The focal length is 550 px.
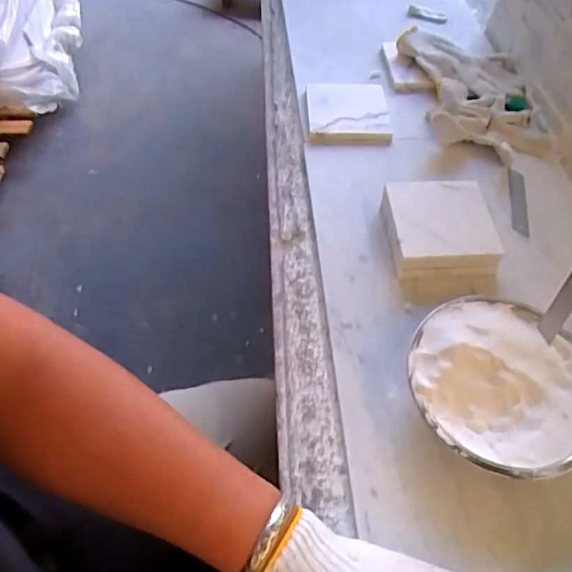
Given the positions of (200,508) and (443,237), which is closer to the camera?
(200,508)

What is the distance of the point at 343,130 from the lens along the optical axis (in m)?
0.648

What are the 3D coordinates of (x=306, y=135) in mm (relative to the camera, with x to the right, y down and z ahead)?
(25, -182, 648)

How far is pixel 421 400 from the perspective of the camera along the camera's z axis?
1.340 feet

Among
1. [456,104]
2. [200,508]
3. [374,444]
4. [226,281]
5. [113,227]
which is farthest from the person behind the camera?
[113,227]

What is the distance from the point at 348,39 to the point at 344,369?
0.697 metres

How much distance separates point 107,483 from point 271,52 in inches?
25.38

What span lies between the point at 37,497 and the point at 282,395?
0.197 metres

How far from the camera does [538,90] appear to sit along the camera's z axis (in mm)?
689

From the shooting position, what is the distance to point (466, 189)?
552 mm

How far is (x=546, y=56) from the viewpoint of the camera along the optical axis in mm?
670

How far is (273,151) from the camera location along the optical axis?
658 millimetres

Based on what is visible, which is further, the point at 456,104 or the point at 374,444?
the point at 456,104

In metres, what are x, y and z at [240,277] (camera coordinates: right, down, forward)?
(-0.126, -0.027, 1.560)

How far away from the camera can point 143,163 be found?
6.234 ft

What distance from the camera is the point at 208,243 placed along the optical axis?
1719 millimetres

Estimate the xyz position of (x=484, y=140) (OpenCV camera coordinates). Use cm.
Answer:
(24.2, -17.7, 63.7)

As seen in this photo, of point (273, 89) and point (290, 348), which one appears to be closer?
point (290, 348)

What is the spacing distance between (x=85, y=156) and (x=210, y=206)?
45.3cm

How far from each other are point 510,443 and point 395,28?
733mm

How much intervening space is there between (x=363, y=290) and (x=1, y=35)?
170.7 centimetres

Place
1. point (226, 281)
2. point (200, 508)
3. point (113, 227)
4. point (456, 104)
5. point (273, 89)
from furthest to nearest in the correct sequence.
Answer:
point (113, 227)
point (226, 281)
point (273, 89)
point (456, 104)
point (200, 508)

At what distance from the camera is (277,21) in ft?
2.622
